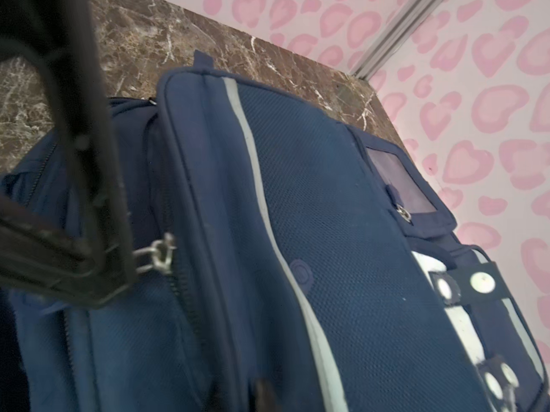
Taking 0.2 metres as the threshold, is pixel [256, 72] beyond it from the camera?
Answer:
Yes.
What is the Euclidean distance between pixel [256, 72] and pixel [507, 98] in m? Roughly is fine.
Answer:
Approx. 0.40 metres.
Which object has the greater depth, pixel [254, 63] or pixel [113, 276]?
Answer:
Pixel [254, 63].
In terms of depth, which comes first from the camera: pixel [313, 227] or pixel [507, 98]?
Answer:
Pixel [313, 227].
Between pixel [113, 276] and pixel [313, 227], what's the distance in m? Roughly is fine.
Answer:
Approx. 0.10 metres.
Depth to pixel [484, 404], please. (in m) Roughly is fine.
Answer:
Approx. 0.16 metres.
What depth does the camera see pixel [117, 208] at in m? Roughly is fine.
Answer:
Approx. 0.06 metres.
